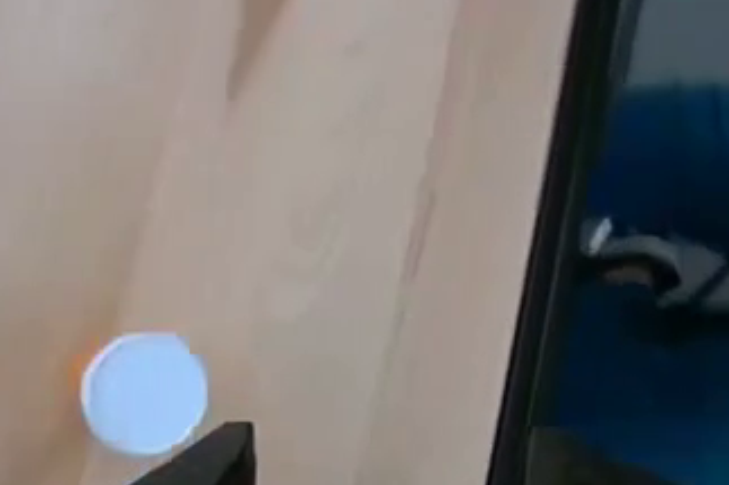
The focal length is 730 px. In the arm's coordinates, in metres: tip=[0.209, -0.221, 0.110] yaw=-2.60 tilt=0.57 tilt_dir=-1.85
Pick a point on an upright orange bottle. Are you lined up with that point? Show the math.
Upright orange bottle: at (147, 398)
Going straight down, the gripper lands at: (193, 405)
Offset right in the picture: about -0.026 m
Offset up in the picture: about 0.007 m
Picture right, in the arm's axes = (cos(yaw), sin(yaw)) = (cos(-2.60), sin(-2.60)) = (-0.857, -0.516)
Picture up, in the arm's axes = (-sin(yaw), cos(yaw)) = (0.516, -0.857)
Move = offset right * picture right + offset up * picture up = -0.026 * (-0.857, -0.516) + 0.007 * (0.516, -0.857) = (0.026, 0.007) m
New position = tip + move = (0.209, -0.221) + (0.026, 0.007) = (0.235, -0.214) m
Length of the move = sqrt(0.026^2 + 0.007^2) = 0.027 m
Lined up (within 0.02 m)? 0.027 >= 0.02, so no
